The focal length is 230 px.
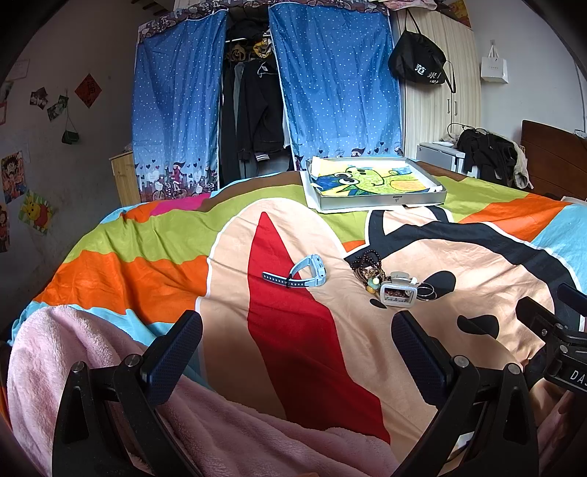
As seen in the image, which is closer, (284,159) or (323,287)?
(323,287)

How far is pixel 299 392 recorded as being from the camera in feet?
0.648

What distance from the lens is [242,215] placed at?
0.495 metres

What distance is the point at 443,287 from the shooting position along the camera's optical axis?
1.158 ft

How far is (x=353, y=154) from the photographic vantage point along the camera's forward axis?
1.134 metres

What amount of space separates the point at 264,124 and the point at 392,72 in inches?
31.93

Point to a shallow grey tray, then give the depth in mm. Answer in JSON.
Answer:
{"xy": [382, 200], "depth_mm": 475}

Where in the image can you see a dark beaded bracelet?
(367, 261)

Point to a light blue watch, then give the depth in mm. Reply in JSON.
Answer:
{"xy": [305, 275], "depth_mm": 405}

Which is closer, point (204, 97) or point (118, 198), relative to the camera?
point (204, 97)

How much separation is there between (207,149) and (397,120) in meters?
1.075

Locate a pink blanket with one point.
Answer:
(84,339)

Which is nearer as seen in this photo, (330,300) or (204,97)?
(330,300)

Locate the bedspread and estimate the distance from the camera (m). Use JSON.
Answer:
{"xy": [294, 349], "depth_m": 0.237}

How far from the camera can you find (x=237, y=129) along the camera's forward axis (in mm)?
1076

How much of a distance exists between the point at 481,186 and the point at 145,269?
0.999 meters

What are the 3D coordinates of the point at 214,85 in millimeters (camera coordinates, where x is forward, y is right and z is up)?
(913, -427, 859)

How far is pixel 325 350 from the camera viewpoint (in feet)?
0.812

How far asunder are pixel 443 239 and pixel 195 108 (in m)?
1.267

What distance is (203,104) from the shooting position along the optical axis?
0.961 metres

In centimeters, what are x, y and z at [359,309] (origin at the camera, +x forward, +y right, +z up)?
(30.4, 9.2, -8.9)

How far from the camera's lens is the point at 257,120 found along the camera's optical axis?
1067mm
